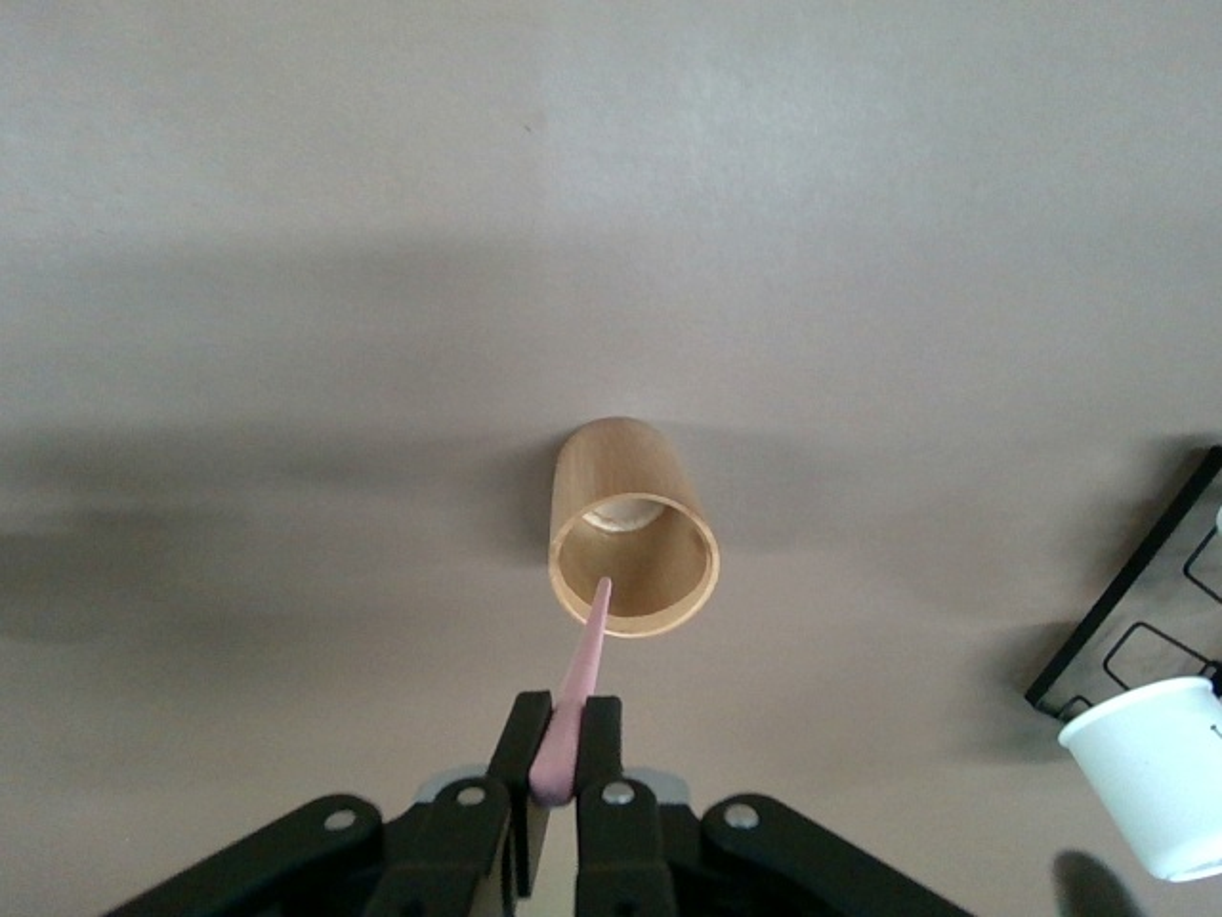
the pale pink chopstick at pixel <554, 768> or the brown cup at pixel <631, 524> nearer to camera Answer: pale pink chopstick
Verify: width of the brown cup at pixel <631, 524> > 5 cm? Answer: Yes
